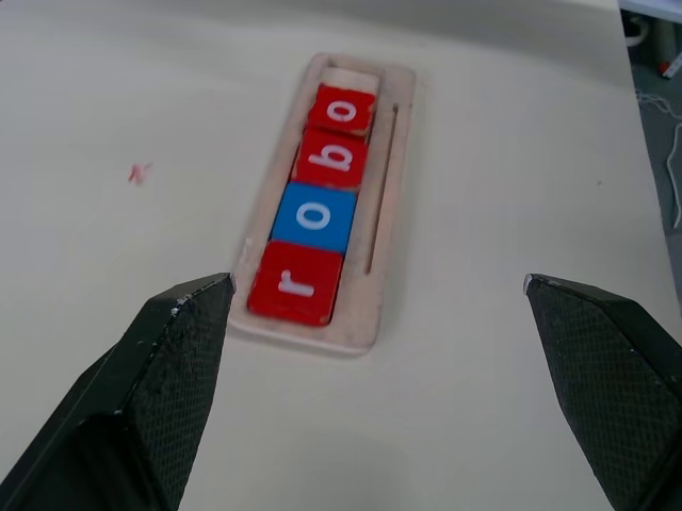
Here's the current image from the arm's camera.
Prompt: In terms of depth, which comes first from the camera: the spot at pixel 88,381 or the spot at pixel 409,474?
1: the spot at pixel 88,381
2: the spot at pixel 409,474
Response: 1

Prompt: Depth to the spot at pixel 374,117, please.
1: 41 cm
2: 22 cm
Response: 2

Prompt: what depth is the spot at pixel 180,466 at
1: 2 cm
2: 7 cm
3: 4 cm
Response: 2

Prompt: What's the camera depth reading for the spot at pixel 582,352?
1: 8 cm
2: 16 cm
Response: 1

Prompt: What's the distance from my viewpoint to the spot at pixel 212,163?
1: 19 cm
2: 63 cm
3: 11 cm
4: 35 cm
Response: 1

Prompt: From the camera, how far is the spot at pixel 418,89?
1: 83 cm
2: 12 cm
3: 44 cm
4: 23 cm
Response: 4

